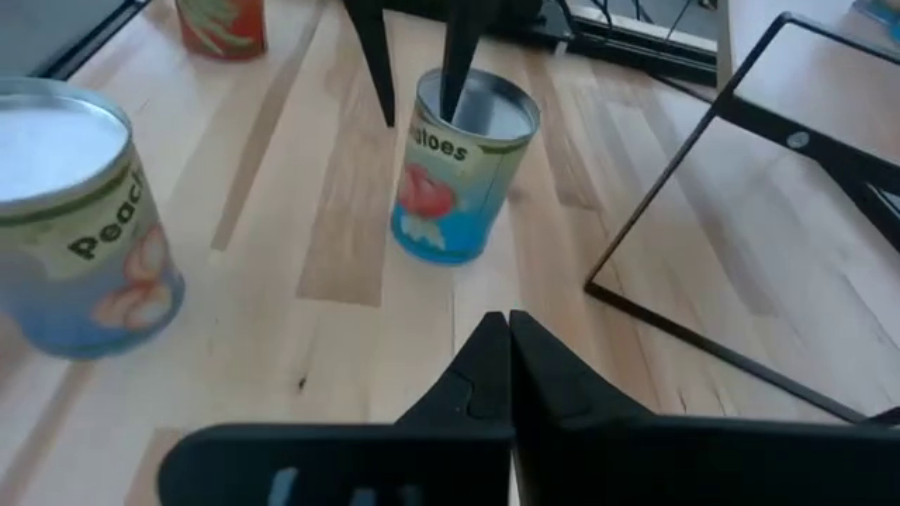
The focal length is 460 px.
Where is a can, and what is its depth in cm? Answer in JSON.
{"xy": [92, 283], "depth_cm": 17.6}
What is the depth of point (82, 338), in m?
0.195
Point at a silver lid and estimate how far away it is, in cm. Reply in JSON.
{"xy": [498, 114], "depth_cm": 24.3}
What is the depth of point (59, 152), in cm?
15.6
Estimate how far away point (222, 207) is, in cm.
28.2
